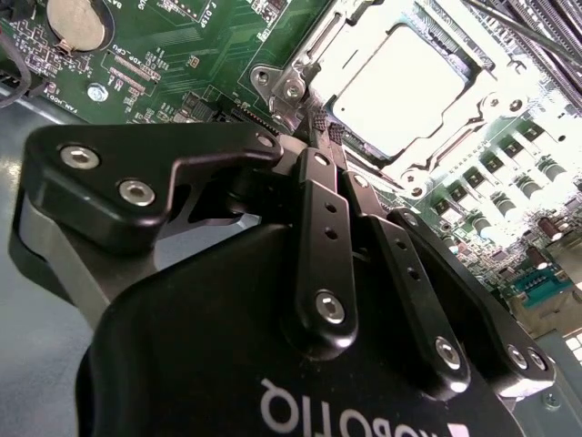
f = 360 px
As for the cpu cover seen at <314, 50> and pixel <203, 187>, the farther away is the cpu cover seen at <314, 50>.
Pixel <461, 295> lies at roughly 10.4 cm from the camera.
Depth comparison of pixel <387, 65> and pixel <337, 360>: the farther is pixel <387, 65>.
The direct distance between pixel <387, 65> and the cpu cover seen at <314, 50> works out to 2.9 cm.
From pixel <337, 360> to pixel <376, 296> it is 2.6 cm.
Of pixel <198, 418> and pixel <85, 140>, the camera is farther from pixel <85, 140>.
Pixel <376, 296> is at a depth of 9.2 cm.
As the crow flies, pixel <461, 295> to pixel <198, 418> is 8.3 cm.
